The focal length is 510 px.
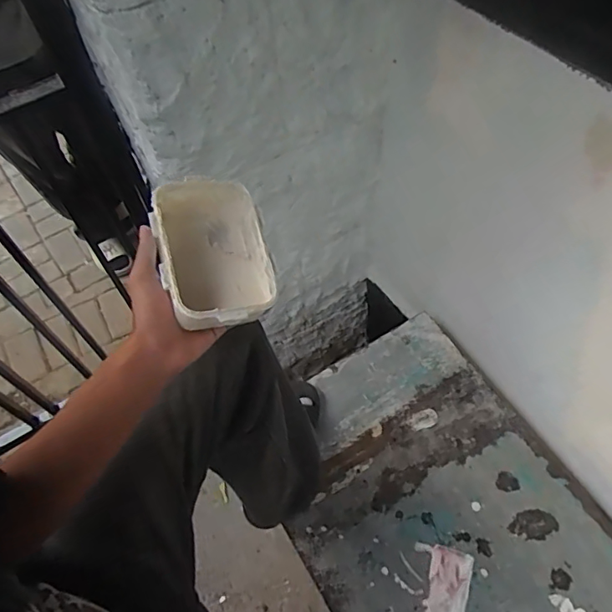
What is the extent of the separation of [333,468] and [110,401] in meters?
0.619

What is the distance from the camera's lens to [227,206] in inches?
20.13

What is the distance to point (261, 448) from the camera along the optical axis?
673 millimetres

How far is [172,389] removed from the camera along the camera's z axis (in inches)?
21.20

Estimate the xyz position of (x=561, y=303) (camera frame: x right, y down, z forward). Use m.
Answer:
(0.428, -0.005, 0.851)

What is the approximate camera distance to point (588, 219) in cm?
71.2

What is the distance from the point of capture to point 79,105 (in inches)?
57.86

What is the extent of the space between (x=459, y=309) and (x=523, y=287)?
0.182m

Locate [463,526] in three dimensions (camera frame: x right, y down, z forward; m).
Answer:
(0.284, 0.396, 0.915)

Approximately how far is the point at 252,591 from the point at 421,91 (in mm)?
1274

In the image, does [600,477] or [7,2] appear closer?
[600,477]

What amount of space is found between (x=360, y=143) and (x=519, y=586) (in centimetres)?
85.0

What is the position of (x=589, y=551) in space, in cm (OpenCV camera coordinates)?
(49.3, 42.7, 88.5)

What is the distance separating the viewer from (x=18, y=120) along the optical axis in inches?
57.84

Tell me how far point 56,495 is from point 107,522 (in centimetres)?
10.8

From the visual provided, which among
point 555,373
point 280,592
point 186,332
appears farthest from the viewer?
point 280,592

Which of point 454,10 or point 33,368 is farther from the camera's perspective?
point 33,368

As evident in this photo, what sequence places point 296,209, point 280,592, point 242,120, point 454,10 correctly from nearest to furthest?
point 454,10, point 242,120, point 296,209, point 280,592

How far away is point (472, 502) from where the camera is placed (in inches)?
36.74

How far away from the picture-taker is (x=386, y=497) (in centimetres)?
94.8

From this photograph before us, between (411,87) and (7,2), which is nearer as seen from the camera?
(411,87)

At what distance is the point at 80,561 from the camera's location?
510 millimetres

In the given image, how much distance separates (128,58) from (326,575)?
86.3 centimetres
